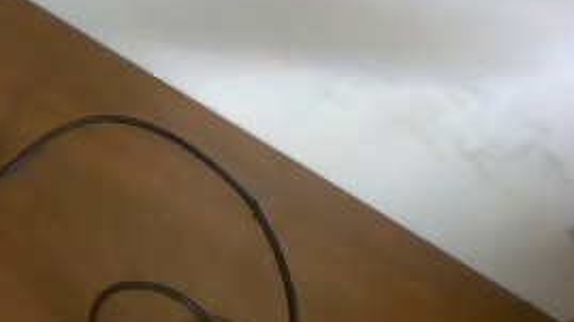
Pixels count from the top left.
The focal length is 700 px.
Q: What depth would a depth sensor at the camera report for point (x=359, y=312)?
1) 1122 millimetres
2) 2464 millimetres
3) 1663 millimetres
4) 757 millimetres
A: 4
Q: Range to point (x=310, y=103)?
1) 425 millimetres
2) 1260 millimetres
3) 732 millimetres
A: 3
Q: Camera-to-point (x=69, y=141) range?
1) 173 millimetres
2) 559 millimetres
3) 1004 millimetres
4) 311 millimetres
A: 2
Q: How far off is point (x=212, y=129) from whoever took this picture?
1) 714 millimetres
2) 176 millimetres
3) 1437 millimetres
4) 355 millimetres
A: 1
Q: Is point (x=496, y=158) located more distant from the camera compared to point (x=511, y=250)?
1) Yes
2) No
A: 2
